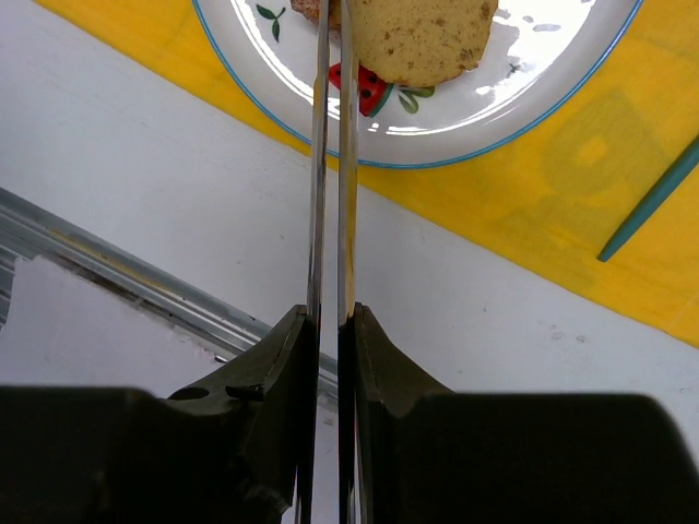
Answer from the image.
Depth of the spot at (62, 20) from the viewer in centimetres? Roughly is fine.
About 23 cm
Depth of the spot at (331, 503) from the viewer in centimetres? Roughly is fine.
About 38 cm
Depth of the spot at (272, 353) from the viewer in centimetres? Roughly is fine.
About 10 cm
Depth of the spot at (115, 343) from the viewer in centimetres? Roughly is fine.
About 34 cm
Depth of the spot at (56, 438) from the viewer in centimetres? Roughly is fine.
About 3 cm
Depth of the spot at (440, 312) from the viewer in centimetres? Roughly is fine.
About 28 cm
Measure the spot at (56, 438) to the spot at (62, 20), straight line. I need it in centimetres. Roughly is fine.
About 29 cm
